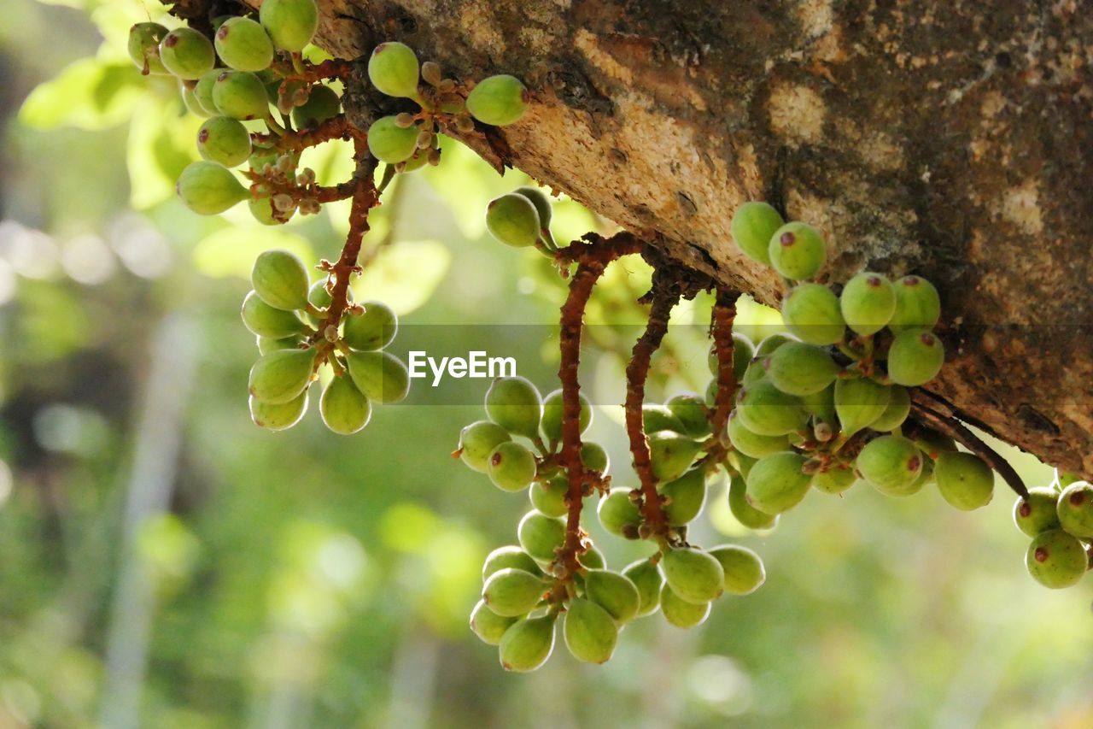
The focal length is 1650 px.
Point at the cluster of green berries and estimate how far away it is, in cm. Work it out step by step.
Location: (314, 348)
Opposite edges: (250, 276), (371, 416)
Span in pixels = √((371 - 250)² + (416 - 276)²) = 185 px
Real span ≈ 6.6 cm
Depth = focal length · real span / span in pixels = 1650 · 6.6 / 185 = 58.9 cm
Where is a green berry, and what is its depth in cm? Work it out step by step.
Location: (801, 369)
Opposite edges: (766, 367), (838, 371)
Span in pixels = √((838 - 766)² + (371 - 367)²) = 72 px
Real span ≈ 2.2 cm
Depth = focal length · real span / span in pixels = 1650 · 2.2 / 72 = 50.4 cm
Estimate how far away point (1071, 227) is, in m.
0.490
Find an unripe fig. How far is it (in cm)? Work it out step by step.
Location: (769, 409)
Opposite edges: (737, 397), (804, 423)
Span in pixels = √((804 - 737)² + (423 - 397)²) = 72 px
Real span ≈ 2.3 cm
Depth = focal length · real span / span in pixels = 1650 · 2.3 / 72 = 52.7 cm
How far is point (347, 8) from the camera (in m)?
0.577
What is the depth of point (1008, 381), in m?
0.501
